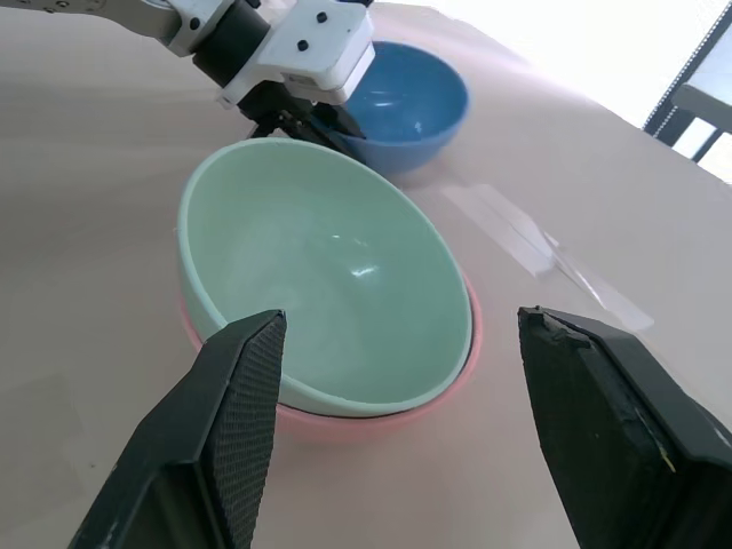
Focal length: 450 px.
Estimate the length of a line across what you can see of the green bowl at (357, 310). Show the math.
True span ≈ 13.0 cm
Edges: (192, 176), (448, 384)
Apparent span = sqrt((448 - 192)^2 + (384 - 176)^2) = 330 px
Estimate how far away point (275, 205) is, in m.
0.23
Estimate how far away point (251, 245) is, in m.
0.23
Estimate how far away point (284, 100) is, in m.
0.28
